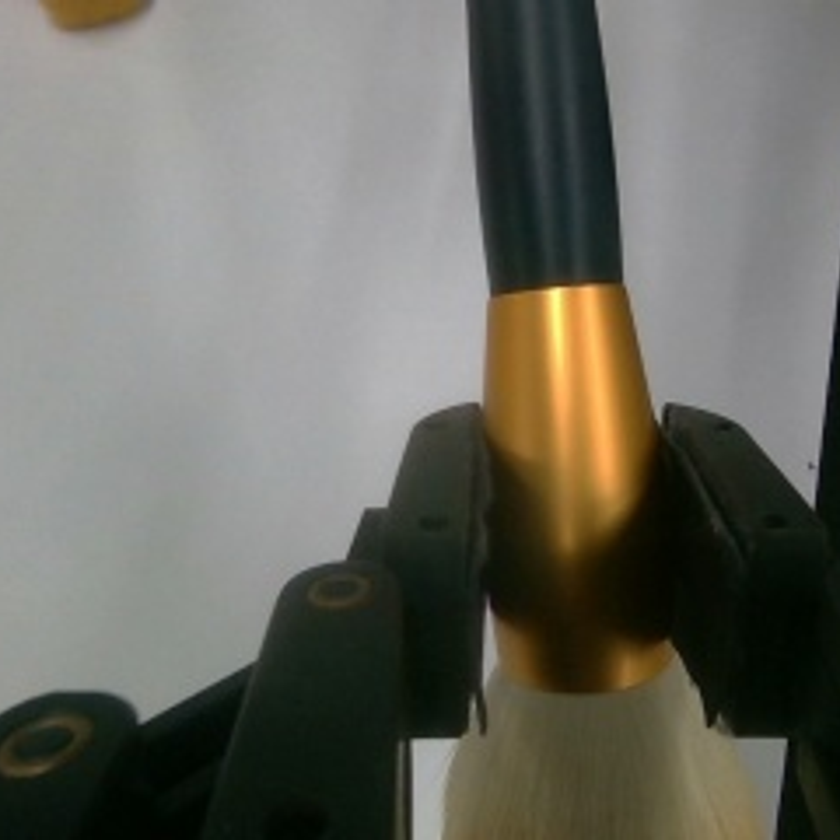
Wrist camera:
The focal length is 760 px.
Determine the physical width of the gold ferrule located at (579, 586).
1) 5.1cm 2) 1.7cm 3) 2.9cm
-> 2
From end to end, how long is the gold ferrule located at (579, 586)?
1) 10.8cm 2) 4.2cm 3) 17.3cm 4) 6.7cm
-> 2
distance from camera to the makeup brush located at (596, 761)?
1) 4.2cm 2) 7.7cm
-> 2
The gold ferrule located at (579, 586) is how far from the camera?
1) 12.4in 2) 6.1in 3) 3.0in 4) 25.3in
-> 3
